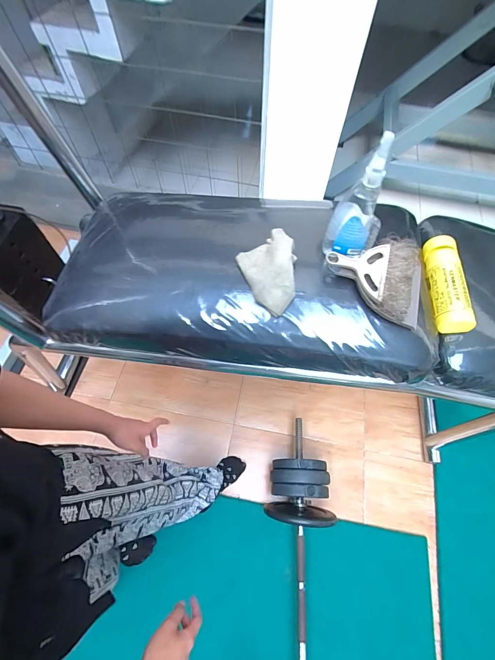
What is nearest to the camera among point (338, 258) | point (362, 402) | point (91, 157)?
point (338, 258)

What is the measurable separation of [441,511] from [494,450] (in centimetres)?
29.6

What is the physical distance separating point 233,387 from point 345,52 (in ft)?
3.66

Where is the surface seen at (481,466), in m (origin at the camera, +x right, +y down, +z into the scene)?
(0.834, 0.487, 1.089)

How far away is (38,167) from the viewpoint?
174.7 centimetres

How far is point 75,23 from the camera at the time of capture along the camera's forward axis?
1.21 meters

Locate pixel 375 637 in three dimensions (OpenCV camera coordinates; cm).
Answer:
(36.8, 88.5, 88.1)

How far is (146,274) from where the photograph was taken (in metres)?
0.82

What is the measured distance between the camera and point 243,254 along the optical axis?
26.42 inches

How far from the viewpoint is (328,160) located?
48.84 inches

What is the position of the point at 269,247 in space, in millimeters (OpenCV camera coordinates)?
(46, -174, 643)

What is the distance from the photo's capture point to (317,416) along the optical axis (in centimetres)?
118.7

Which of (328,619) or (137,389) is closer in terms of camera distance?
(328,619)

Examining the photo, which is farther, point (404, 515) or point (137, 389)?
point (137, 389)

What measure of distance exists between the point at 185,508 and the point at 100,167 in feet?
5.86

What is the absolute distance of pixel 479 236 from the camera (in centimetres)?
81.4

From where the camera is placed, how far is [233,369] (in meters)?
0.71

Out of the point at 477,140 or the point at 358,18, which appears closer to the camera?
the point at 358,18

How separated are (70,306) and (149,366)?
0.57 meters

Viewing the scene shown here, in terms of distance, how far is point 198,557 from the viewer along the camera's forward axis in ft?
3.25

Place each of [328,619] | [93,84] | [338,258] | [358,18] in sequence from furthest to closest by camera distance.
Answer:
[93,84]
[328,619]
[358,18]
[338,258]

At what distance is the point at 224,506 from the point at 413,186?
6.492 feet

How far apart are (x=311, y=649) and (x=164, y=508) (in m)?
0.62
